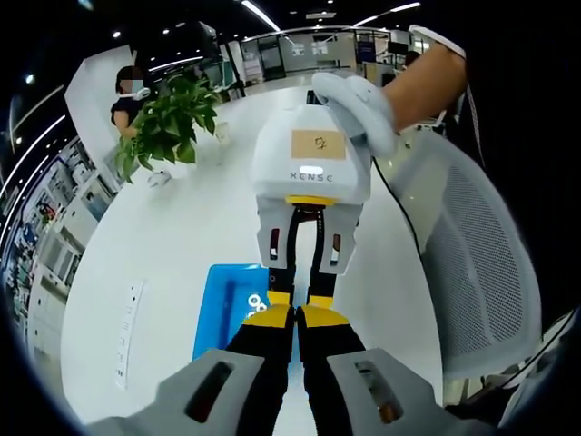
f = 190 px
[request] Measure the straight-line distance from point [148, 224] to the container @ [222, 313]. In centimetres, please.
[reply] 40.5 cm.
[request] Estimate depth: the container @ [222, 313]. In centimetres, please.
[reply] 26.3 cm.
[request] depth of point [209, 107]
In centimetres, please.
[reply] 45.8 cm.
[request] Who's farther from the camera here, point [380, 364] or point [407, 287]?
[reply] Point [407, 287].
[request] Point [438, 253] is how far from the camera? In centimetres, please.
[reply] 28.0 cm.
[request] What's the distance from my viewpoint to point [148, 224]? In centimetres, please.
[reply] 45.7 cm.
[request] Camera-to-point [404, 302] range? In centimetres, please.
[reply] 23.6 cm.
